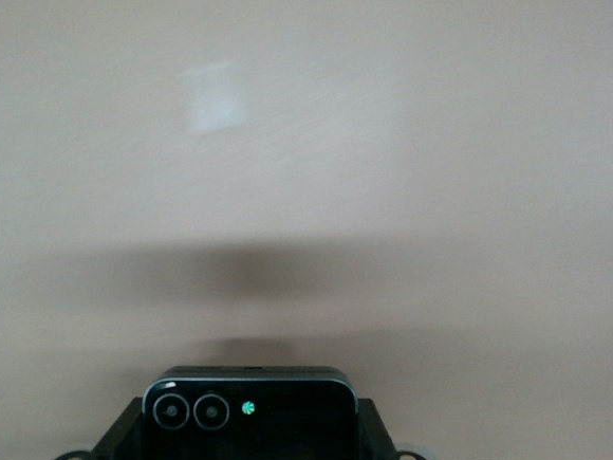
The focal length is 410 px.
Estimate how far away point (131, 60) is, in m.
0.193
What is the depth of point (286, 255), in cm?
20.9
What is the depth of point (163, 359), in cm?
21.5
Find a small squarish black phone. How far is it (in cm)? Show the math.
Location: (238, 436)
Opposite edges: (143, 437), (357, 437)
Span in pixels = 357 − 143 = 214 px
Actual span ≈ 7.0 cm
Depth = focal length × actual span ÷ span in pixels = 410 × 7.0 ÷ 214 = 13.4 cm
